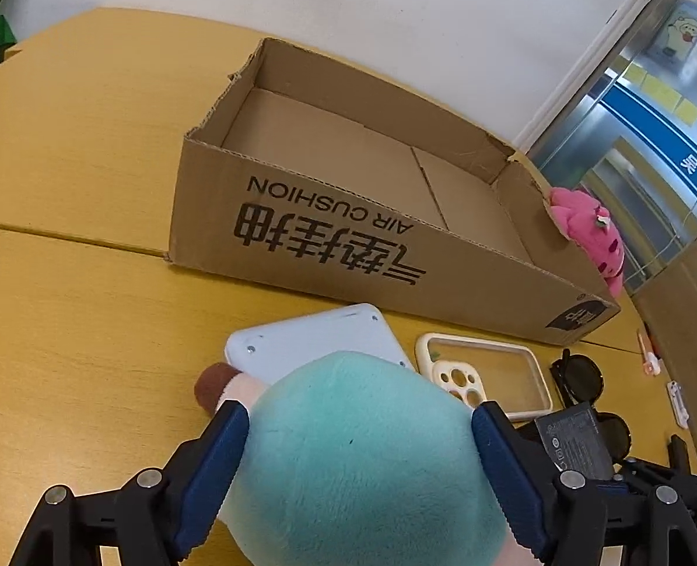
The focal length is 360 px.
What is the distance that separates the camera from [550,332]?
0.33 meters

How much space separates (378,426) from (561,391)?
1.024 ft

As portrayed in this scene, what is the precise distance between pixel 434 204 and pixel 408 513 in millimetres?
388

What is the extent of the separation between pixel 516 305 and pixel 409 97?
0.34 metres

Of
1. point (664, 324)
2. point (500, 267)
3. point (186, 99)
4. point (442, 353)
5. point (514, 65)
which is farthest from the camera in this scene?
point (514, 65)

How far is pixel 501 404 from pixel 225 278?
0.778 feet

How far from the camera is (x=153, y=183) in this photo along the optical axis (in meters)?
0.25

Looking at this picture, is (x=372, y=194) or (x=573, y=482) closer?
(x=573, y=482)

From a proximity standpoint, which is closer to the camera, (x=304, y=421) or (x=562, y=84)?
(x=304, y=421)

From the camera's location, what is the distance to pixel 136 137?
279 millimetres

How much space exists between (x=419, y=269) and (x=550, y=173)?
1120 mm

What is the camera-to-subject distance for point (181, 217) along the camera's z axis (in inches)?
7.33

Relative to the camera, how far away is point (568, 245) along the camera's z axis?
0.42m

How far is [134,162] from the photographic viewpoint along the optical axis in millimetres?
258

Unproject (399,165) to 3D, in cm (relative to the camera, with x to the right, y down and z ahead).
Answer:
(6.7, -15.6, 45.4)

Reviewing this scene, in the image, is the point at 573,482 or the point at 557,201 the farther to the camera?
the point at 557,201

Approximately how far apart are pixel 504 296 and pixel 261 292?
7.45 inches

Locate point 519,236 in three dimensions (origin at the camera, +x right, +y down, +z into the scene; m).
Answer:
(0.258, -0.074, 0.499)

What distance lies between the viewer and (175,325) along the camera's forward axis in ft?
0.63

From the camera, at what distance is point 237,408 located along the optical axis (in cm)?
9.8

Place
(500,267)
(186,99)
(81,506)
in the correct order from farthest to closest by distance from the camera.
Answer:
(186,99)
(500,267)
(81,506)

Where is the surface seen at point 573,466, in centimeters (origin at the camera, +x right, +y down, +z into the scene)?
(16.1, 12.9, 19.4)

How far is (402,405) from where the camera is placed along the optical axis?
102 millimetres
